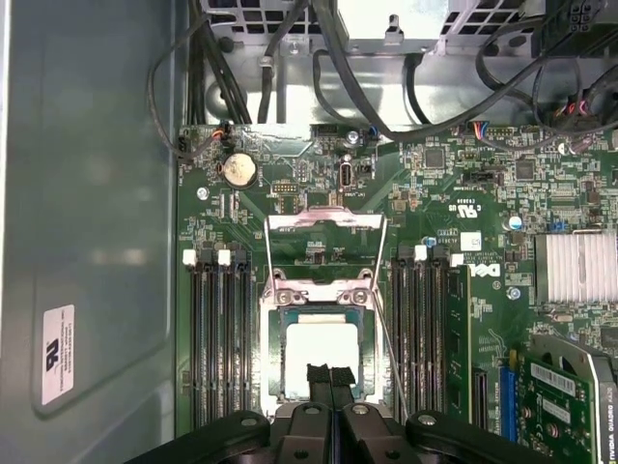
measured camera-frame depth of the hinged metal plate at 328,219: 24.1 centimeters.
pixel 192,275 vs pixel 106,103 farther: Pixel 192,275.
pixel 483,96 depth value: 26.0 centimeters.
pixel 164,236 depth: 22.9 centimeters.
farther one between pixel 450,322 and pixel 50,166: Pixel 450,322.
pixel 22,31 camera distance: 11.5 centimeters.
